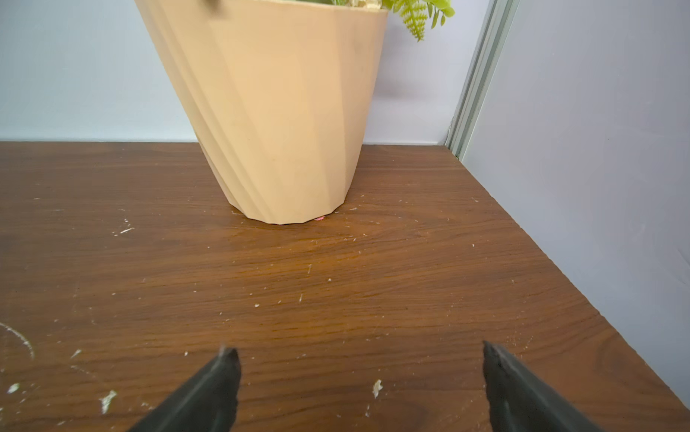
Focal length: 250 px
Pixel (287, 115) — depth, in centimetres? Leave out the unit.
19.6

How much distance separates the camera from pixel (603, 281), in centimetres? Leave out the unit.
26.1

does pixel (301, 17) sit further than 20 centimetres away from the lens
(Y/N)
N

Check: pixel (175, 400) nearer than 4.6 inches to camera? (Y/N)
Y

